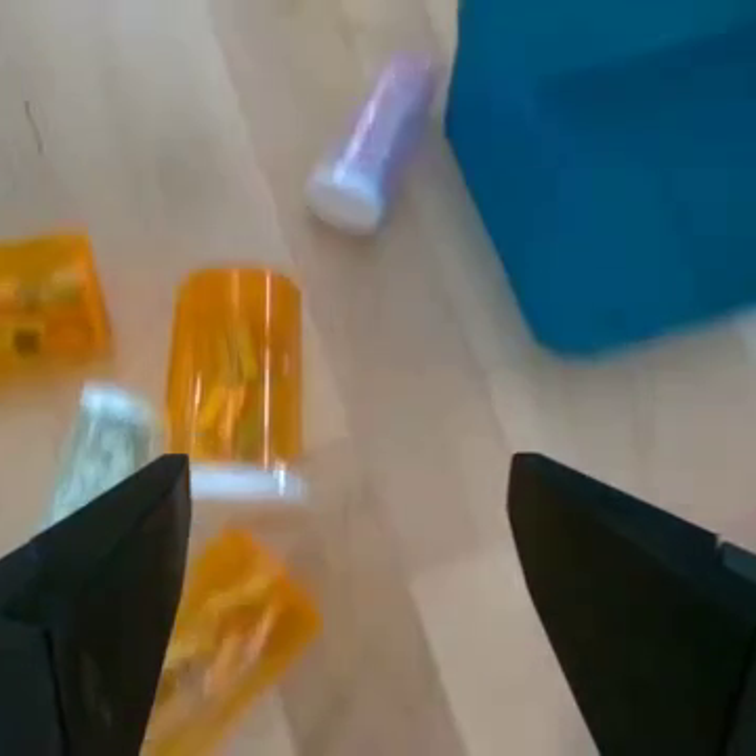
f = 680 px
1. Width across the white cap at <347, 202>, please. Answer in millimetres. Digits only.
28
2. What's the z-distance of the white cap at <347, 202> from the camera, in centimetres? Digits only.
22.8
